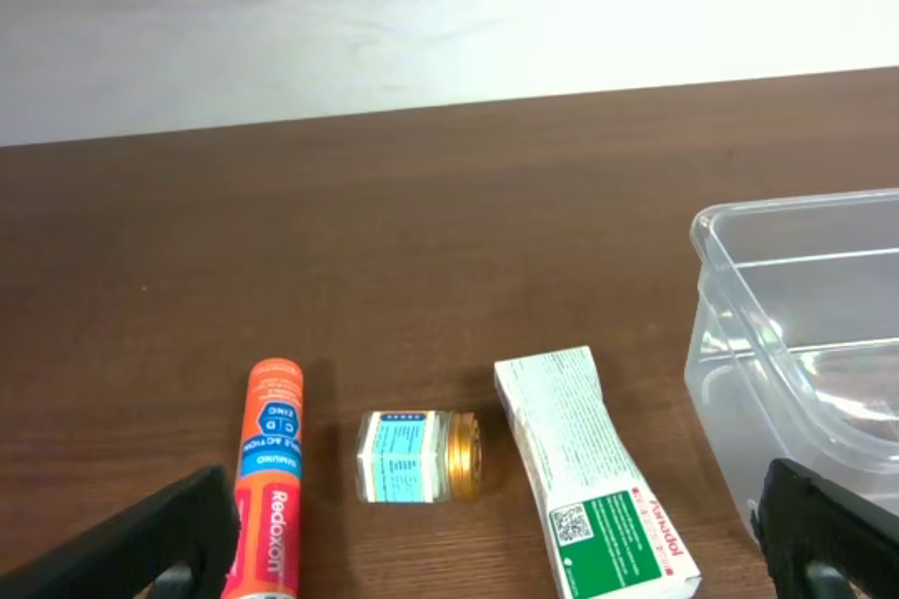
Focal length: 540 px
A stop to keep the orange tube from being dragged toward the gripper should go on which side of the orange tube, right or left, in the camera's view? right
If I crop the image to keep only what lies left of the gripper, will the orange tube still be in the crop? yes
